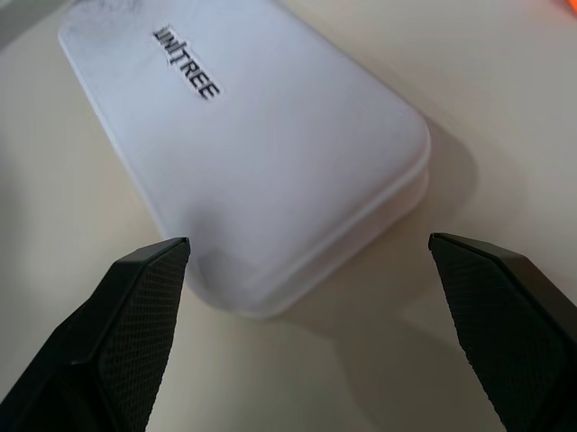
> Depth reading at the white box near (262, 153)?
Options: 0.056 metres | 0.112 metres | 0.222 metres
0.112 metres
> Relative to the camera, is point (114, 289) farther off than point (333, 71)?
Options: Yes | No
No
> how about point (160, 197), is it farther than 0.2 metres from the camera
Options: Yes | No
No
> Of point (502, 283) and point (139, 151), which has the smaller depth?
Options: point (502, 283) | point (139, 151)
point (502, 283)
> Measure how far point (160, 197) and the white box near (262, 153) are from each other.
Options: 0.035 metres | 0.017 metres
0.035 metres
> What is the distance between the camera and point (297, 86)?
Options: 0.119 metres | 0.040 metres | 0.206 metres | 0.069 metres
0.119 metres
